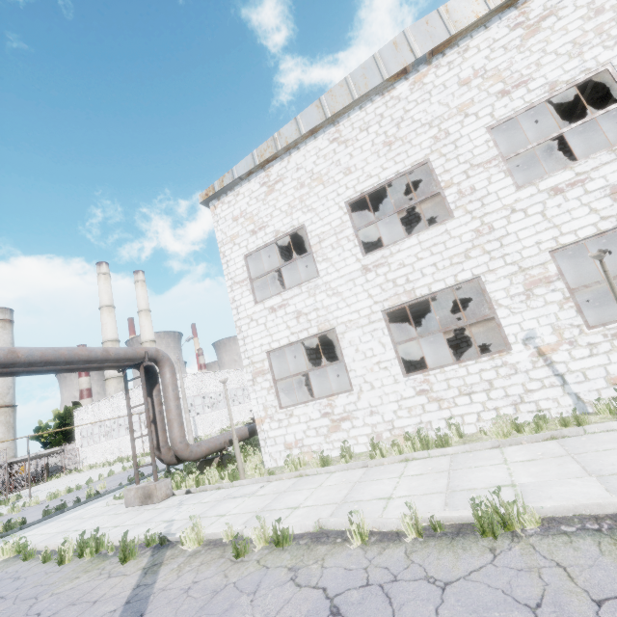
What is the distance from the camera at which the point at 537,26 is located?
8.52 m

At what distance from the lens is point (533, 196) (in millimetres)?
8141

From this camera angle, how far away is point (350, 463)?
315 inches

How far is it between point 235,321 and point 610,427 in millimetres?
10817

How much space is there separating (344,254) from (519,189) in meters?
5.11

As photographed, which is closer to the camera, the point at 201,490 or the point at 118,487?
the point at 201,490

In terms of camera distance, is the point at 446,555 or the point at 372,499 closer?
the point at 446,555

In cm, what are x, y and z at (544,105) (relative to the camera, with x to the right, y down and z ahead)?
(1011, -871, 1323)

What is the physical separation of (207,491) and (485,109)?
564 inches

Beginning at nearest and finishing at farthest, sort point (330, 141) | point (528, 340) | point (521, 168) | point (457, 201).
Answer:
point (528, 340) < point (457, 201) < point (330, 141) < point (521, 168)

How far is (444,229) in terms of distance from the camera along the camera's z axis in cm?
904

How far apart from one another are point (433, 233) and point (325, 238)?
3.52 meters

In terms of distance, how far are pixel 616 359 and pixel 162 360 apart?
1383 centimetres

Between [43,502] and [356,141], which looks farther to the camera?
[43,502]

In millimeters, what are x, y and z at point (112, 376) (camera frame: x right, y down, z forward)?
(-31439, 10892, 49438)

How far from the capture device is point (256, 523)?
6.12m

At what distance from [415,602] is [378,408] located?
6.43m

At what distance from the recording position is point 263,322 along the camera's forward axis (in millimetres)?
11578

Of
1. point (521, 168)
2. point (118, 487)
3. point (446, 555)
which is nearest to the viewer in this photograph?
point (446, 555)

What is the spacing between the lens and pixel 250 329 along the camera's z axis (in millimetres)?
11820

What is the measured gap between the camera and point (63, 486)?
25.4 meters

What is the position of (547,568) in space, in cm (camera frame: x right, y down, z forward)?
(231, 251, 298)

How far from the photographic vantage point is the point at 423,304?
13609mm
